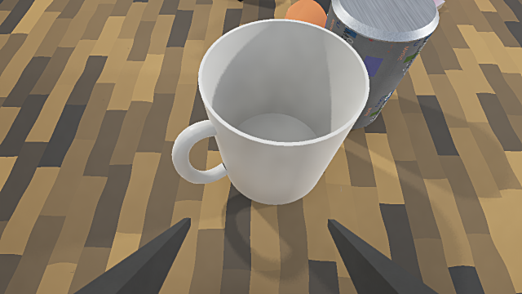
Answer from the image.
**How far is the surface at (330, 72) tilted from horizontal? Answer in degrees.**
88

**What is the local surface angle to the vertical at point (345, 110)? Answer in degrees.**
2

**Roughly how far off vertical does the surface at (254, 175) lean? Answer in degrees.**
2

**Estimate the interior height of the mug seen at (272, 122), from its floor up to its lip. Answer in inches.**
3.8

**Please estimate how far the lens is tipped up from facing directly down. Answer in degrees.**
30

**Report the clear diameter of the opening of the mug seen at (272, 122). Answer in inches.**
3.7

